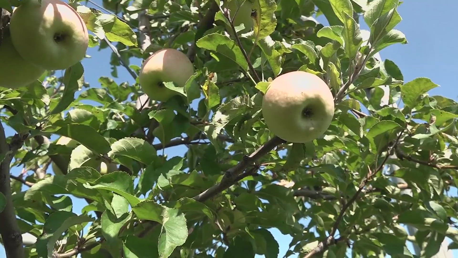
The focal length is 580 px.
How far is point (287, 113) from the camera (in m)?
0.59
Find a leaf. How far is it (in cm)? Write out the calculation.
Location: (85, 137)
Edge pixels: (62, 126), (110, 148)
Size in the image = √((110 − 62)² + (148 − 126)²) = 53 px
Physical size ≈ 6.6 cm
Distance = focal length × physical size / size in the image = 580 × 6.6 / 53 = 72.2 cm
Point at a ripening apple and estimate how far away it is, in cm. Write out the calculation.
Location: (297, 106)
Edge pixels: (262, 104), (333, 108)
Size in the image = √((333 − 262)² + (108 − 104)²) = 71 px
Physical size ≈ 7.3 cm
Distance = focal length × physical size / size in the image = 580 × 7.3 / 71 = 59.6 cm
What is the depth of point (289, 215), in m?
0.79
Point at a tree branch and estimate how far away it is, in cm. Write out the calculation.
Location: (350, 202)
Edge pixels: (309, 257), (403, 130)
Size in the image = √((403 − 309)² + (257 − 130)²) = 158 px
Physical size ≈ 23.5 cm
Distance = focal length × physical size / size in the image = 580 × 23.5 / 158 = 86.3 cm
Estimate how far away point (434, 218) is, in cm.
87.5
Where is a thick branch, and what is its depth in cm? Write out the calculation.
Location: (238, 169)
Edge pixels: (198, 200), (280, 138)
Size in the image = √((280 − 198)² + (200 − 138)²) = 103 px
Physical size ≈ 11.7 cm
Distance = focal length × physical size / size in the image = 580 × 11.7 / 103 = 65.9 cm
